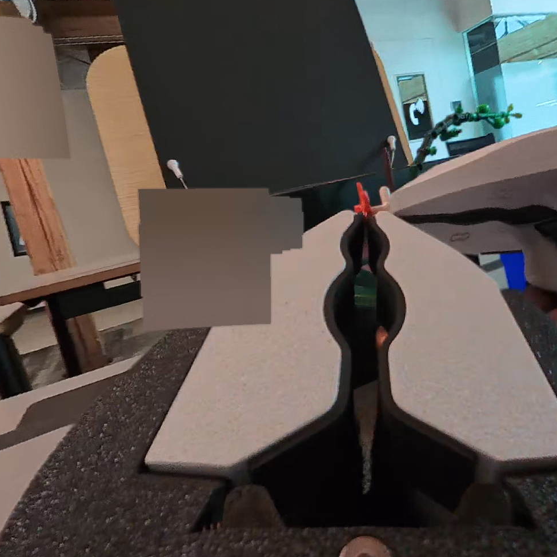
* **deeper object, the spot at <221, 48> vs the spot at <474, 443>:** The spot at <221, 48>
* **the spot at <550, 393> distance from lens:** 6.7cm
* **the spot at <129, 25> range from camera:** 51.1cm
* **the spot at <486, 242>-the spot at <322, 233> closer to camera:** The spot at <322, 233>
